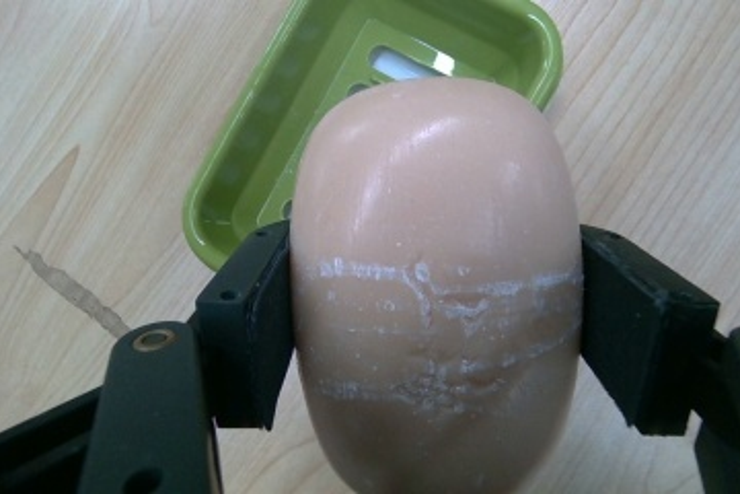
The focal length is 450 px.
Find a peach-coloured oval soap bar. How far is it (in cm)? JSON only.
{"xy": [436, 231], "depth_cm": 6.7}
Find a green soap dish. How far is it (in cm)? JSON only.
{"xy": [348, 46], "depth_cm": 17.6}
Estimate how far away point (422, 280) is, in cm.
6.7
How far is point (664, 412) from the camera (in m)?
0.07
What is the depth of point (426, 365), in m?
0.07
